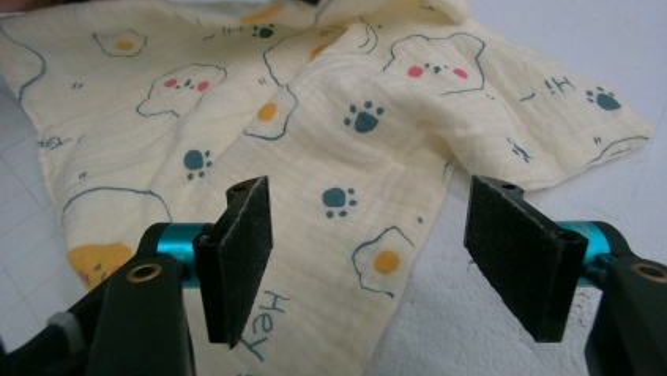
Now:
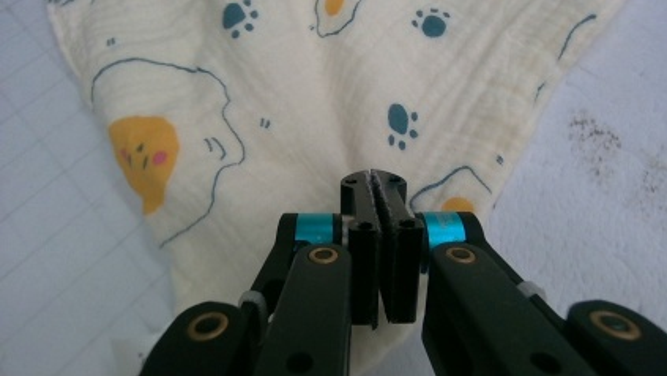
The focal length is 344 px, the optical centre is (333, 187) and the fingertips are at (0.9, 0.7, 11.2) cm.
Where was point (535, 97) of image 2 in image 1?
[442, 176]
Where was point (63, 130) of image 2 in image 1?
[29, 258]
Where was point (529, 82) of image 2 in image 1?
[439, 162]
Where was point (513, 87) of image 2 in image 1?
[427, 167]
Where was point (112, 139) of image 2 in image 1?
[71, 264]
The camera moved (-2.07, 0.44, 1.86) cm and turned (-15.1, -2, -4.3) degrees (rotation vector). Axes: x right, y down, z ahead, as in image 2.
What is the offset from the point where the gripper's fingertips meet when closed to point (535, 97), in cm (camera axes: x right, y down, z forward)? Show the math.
Same point in image 1: (442, 176)
Lens distortion: small
Corrected for the turn = (442, 176) rotated by (15.1, 2, 4.3) degrees = (464, 91)
Shift in x = 464 − 535 = -71 px
Pixels from centre = 464 − 333 = 131 px
Depth = (focal length × move right − pixels from centre × move ahead) ÷ shift = (344 × (-2.07) − 131 × 1.86) ÷ (-71) = (-712.08 − 243.66) ÷ (-71) = -955.74 ÷ (-71) = 13.5 cm
Right of the camera = (x − centre x) × depth ÷ focal length = (535 − 333) × 13.5 ÷ 344 = 7.9 cm
Down from the camera = (y − centre y) × depth ÷ focal length = (97 − 187) × 13.5 ÷ 344 = -3.5 cm
From the fingertips = (right, down, depth) − fingertips = (7.9, -3.5, 13.5) − (0.9, 0.7, 11.2) = (7.0, -4.2, 2.3) cm
Is that point where the fingertips would close? no
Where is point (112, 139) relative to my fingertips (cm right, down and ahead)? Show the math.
Same point in image 1: (71, 264)
Lens distortion: small, but the shift is too small to rely on once the turn is undone
Depth by eye ≈ 12.9 cm
Right of the camera = (x − centre x) × depth ÷ focal length = (112 − 333) × 12.9 ÷ 344 = -8.3 cm
Down from the camera = (y − centre y) × depth ÷ focal length = (139 − 187) × 12.9 ÷ 344 = -1.8 cm
From the fingertips = (right, down, depth) − fingertips = (-8.3, -1.8, 12.9) − (0.9, 0.7, 11.2) = (-9.2, -2.5, 1.7) cm
Is that point where the fingertips would close? no
